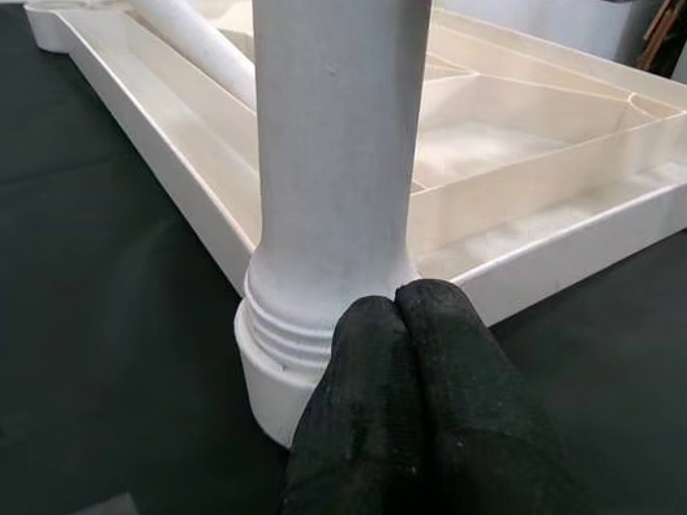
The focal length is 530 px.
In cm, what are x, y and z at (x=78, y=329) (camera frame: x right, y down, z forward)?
(-9.0, 2.5, 18.1)

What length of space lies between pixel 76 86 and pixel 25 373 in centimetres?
25.5

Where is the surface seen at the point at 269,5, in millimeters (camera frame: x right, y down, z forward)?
(-12, -42, 88)

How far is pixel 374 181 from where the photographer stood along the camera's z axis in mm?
100

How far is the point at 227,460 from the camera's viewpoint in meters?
0.138

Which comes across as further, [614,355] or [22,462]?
[614,355]

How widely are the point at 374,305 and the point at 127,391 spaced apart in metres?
0.104

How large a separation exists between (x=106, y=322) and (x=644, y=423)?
0.587 feet

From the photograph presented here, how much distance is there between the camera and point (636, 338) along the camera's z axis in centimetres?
18.7

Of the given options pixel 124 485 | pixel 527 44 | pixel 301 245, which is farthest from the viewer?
pixel 527 44

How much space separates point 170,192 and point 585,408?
0.595ft

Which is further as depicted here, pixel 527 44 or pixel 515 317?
pixel 527 44

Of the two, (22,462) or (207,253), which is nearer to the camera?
(22,462)

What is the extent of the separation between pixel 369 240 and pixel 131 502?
88 mm

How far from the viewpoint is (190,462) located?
138 mm

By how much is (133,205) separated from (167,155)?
0.156 ft

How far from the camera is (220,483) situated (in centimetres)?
13.3

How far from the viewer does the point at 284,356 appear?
4.50 inches

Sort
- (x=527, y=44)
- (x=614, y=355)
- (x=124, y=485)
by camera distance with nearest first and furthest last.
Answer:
(x=124, y=485) → (x=614, y=355) → (x=527, y=44)

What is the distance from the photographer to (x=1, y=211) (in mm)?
242

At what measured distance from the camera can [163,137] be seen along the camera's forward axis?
0.679 ft

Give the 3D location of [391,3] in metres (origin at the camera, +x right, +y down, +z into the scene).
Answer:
(0.007, -0.040, 0.083)

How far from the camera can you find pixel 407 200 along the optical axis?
0.109 m
